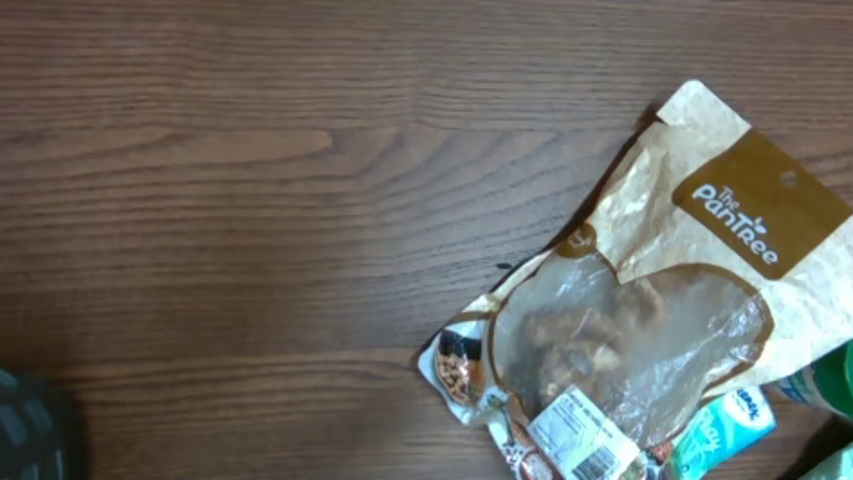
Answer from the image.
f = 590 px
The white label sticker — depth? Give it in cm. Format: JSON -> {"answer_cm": 29.1}
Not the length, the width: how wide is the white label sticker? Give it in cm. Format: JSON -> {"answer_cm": 4.8}
